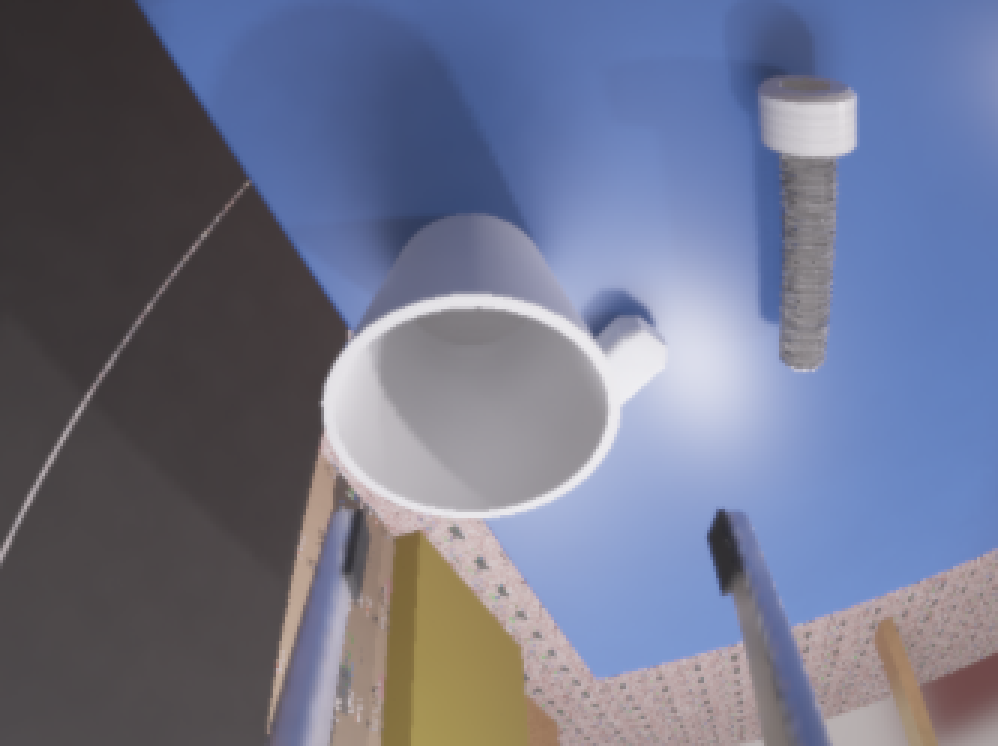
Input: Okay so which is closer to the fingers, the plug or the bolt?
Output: the plug
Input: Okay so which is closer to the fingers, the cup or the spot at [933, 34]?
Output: the cup
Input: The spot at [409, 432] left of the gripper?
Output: yes
